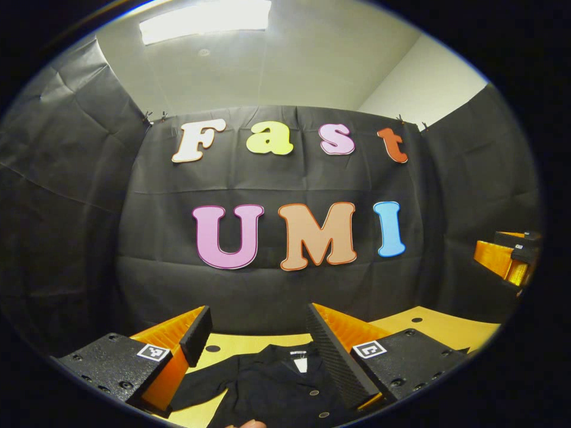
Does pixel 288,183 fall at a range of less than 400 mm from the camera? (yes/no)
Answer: no
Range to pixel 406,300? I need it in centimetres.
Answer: Looks like 67.1 cm.
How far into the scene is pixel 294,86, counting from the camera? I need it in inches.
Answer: It's 70.5 in away.
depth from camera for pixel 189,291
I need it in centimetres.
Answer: 64.0 cm or so.
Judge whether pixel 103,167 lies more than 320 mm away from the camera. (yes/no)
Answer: yes
